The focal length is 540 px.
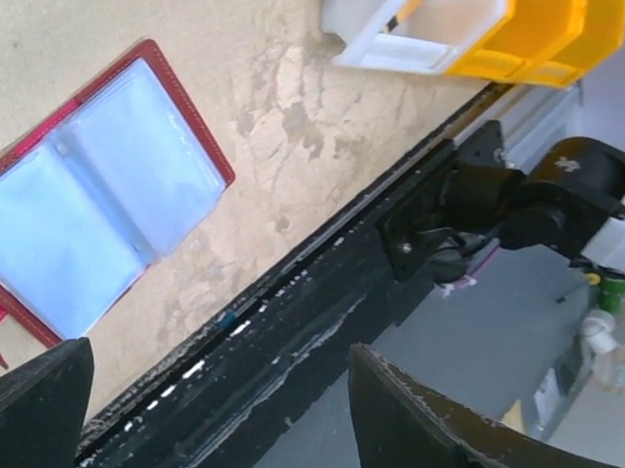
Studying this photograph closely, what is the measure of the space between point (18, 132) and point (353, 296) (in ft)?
0.974

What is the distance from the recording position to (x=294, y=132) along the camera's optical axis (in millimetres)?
395

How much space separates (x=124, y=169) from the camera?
0.292 meters

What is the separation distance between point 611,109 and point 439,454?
73.0cm

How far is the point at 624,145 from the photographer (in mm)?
713

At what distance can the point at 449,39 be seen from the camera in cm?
43.6

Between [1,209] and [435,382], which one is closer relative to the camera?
[1,209]

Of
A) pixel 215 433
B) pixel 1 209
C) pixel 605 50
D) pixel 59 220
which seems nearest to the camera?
pixel 1 209

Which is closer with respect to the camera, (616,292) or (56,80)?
(56,80)

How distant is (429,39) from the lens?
17.54 inches

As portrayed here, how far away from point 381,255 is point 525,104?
10.67 inches

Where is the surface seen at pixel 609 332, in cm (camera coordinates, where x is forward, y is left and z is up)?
(85.4, -44.2, -15.0)

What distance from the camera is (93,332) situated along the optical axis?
30.5cm

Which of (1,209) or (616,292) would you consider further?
(616,292)

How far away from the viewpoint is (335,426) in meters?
0.481

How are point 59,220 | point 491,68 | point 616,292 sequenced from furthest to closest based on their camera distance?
point 616,292 → point 491,68 → point 59,220

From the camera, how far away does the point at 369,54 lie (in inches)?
15.17

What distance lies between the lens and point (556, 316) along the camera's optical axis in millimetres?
802

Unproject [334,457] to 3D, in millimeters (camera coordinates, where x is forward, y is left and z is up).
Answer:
(487, -19, -205)

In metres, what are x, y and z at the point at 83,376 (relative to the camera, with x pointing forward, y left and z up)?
(0.129, 0.058, -0.036)

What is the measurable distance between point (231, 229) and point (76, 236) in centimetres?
11.5

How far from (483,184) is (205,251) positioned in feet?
0.849

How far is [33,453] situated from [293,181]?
0.319 m
